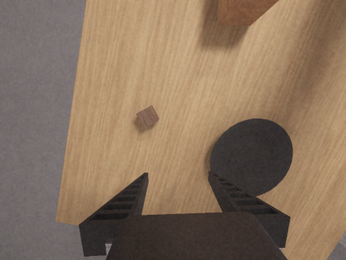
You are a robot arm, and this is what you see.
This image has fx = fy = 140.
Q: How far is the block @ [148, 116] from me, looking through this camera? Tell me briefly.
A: The camera is 0.197 meters from the block @ [148, 116].
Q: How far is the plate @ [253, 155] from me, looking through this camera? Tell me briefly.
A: The camera is 0.241 meters from the plate @ [253, 155].
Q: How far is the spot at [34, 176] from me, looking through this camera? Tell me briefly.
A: The camera is 1.031 meters from the spot at [34, 176].
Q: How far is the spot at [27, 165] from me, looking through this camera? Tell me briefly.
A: The camera is 1.010 meters from the spot at [27, 165].
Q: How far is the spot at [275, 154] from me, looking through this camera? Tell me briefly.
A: The camera is 0.238 meters from the spot at [275, 154].
